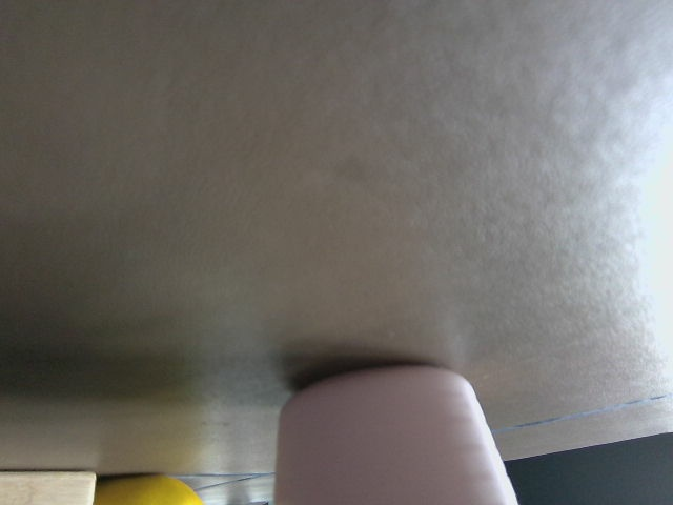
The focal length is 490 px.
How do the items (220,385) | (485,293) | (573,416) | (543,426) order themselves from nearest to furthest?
(485,293)
(220,385)
(573,416)
(543,426)

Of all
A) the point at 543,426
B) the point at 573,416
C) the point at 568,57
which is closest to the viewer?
the point at 568,57

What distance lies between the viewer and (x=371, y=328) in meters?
0.102

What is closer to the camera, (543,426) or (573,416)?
(573,416)

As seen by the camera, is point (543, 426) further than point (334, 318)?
Yes

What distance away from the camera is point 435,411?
111 millimetres

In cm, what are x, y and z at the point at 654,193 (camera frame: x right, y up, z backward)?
(4.3, 0.8, -6.6)

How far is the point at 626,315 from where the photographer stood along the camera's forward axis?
0.117 metres

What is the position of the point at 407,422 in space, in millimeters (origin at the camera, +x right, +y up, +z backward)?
(15, -38, -107)

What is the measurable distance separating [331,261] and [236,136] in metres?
0.030

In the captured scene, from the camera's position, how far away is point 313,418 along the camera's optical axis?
0.369 ft

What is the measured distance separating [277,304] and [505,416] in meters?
0.204

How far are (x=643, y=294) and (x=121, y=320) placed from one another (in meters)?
0.104

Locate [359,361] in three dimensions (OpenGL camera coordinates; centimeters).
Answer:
(0.5, -2.8, -12.2)

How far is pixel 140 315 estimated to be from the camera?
8.1 cm

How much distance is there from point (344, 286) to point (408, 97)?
4.1 cm

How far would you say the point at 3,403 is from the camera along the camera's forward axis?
11.5cm

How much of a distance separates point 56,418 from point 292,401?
0.068m

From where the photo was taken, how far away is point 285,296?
0.266ft

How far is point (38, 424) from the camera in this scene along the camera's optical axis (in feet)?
0.456

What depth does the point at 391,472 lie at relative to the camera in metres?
0.099

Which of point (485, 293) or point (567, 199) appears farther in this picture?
point (485, 293)

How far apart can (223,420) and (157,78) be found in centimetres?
14.9
